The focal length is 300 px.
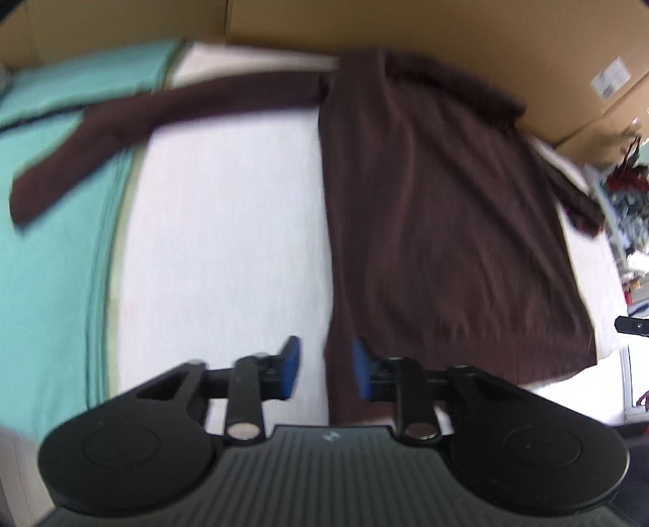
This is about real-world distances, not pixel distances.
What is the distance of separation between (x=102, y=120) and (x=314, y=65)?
27.5cm

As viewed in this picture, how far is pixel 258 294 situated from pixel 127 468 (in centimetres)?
18.4

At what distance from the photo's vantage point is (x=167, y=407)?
0.209ft

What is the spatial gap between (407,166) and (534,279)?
189 mm

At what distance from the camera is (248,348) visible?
0.208 m

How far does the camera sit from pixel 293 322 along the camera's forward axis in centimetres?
22.4

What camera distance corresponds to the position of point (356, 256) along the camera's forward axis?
245mm

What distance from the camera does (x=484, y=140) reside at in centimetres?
33.4

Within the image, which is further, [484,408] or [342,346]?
[342,346]

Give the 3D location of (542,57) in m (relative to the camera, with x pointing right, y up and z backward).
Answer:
(0.323, 0.331, -0.283)

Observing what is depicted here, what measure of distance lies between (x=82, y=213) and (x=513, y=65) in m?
0.582

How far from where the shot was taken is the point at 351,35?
1.021ft

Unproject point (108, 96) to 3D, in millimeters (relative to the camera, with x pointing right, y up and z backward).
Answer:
(-269, 215, -243)

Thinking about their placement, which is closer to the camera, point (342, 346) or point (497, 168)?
point (342, 346)

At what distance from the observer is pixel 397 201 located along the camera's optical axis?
0.854 ft

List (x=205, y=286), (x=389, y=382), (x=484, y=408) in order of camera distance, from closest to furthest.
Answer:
(x=484, y=408), (x=389, y=382), (x=205, y=286)

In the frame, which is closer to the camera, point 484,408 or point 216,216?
point 484,408

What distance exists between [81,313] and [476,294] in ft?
1.099

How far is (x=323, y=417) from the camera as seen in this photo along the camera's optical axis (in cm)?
20.0

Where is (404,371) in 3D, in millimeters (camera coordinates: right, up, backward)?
(23, -30, -90)

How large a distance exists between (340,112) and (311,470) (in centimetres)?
32.3

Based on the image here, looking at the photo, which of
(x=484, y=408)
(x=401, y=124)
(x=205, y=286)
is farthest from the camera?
(x=401, y=124)

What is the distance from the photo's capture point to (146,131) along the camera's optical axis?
9.57 inches
